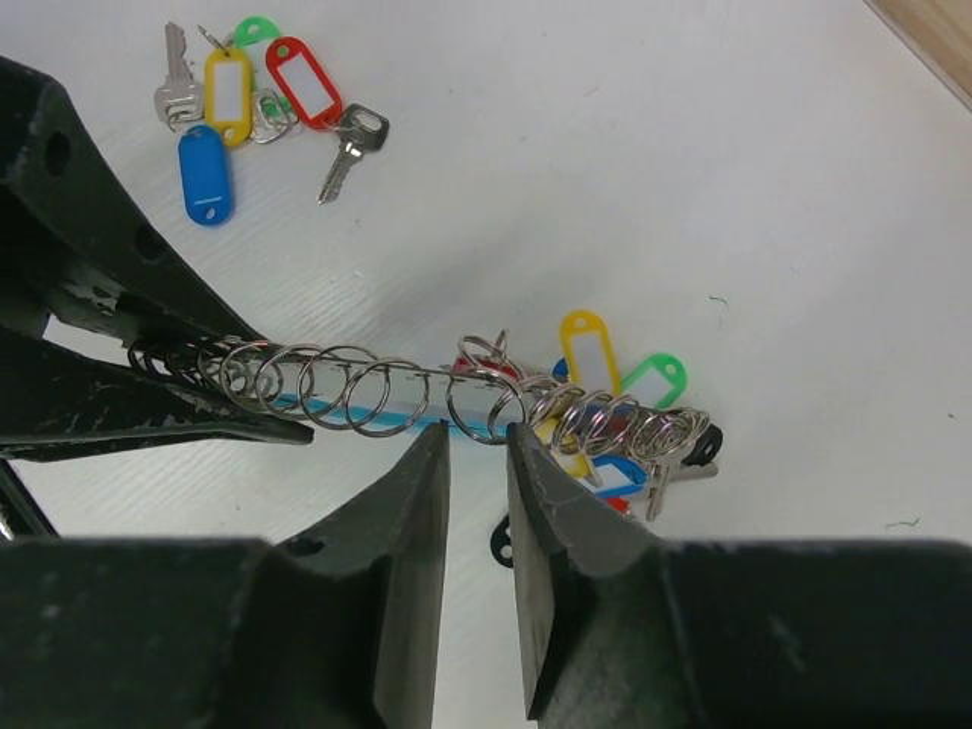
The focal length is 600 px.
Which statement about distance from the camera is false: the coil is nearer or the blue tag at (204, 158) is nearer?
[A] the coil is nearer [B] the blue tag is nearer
B
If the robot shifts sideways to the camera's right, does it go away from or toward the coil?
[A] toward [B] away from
B
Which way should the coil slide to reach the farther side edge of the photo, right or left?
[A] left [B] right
B
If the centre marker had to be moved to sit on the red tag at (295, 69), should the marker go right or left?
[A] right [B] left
B
